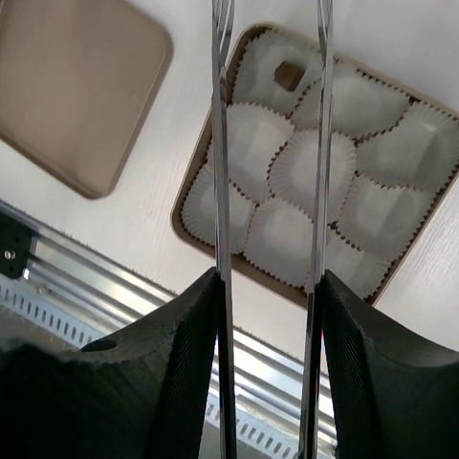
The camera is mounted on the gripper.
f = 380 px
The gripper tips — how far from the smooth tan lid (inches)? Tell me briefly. 13.4 inches from the fingertips.
